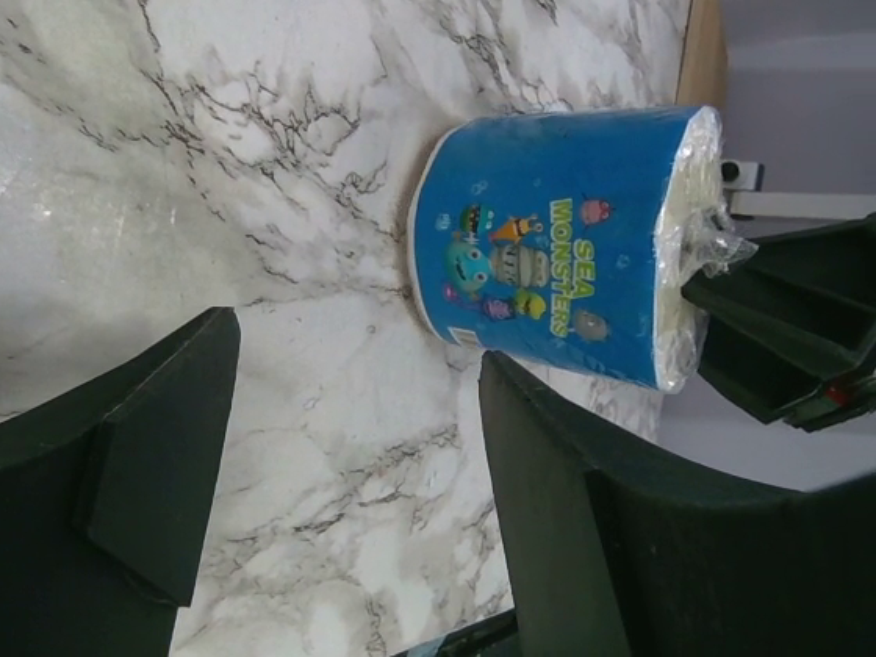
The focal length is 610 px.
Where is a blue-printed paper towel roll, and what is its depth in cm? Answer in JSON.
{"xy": [560, 227], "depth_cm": 22.1}
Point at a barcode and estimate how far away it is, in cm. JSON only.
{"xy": [463, 337], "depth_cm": 27.4}
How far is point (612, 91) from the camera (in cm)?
49.4
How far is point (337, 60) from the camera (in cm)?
22.6
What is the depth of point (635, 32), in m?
0.53
